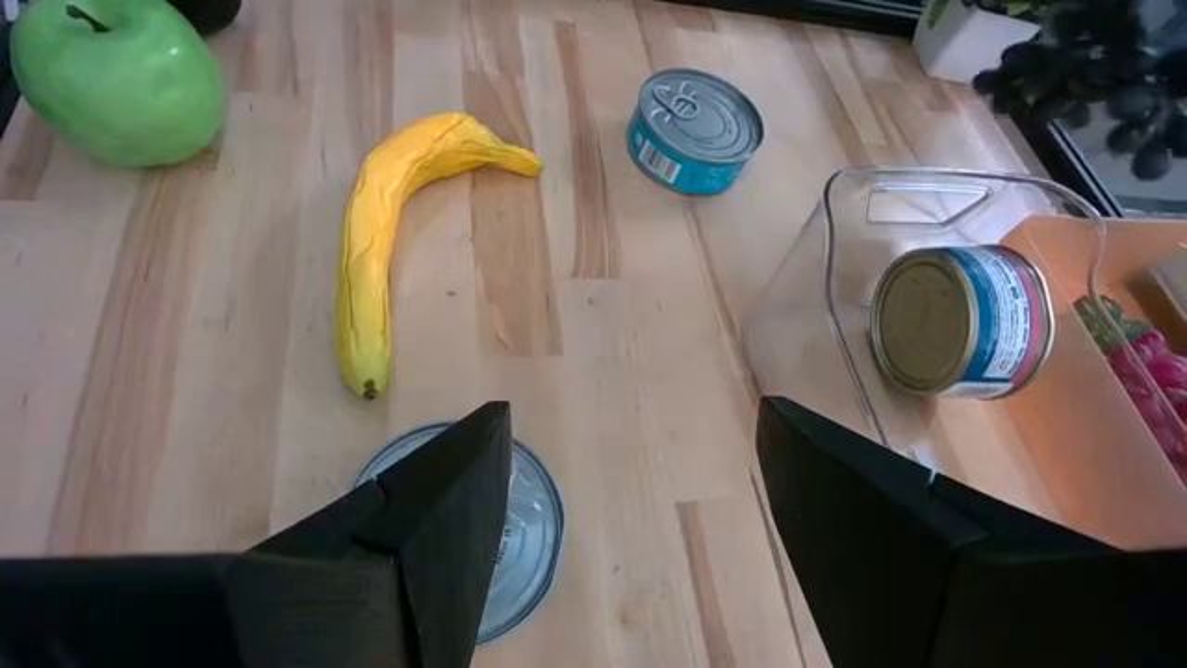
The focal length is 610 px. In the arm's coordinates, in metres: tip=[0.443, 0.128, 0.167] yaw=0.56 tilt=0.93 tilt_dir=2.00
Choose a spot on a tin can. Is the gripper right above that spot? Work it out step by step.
Tin can: at (527, 540)
Where the gripper would land: (553, 578)
Offset right in the picture ≈ -0.011 m
Offset up in the picture ≈ 0.013 m
Picture right, in the arm's axes = (cos(yaw), sin(yaw)) = (cos(0.56), sin(0.56)) = (0.847, 0.531)
Picture up, in the arm's axes = (-sin(yaw), cos(yaw)) = (-0.531, 0.847)
Move = offset right × picture right + offset up × picture up = -0.011 × (0.847, 0.531) + 0.013 × (-0.531, 0.847) = (-0.016, 0.005) m
Target = tip + move = (0.443, 0.128) + (-0.016, 0.005) = (0.427, 0.133) m
Length of the move = √((-0.016)² + 0.005²) = 0.017 m
Lined up (within 0.02 m)? 0.017 < 0.02, so yes
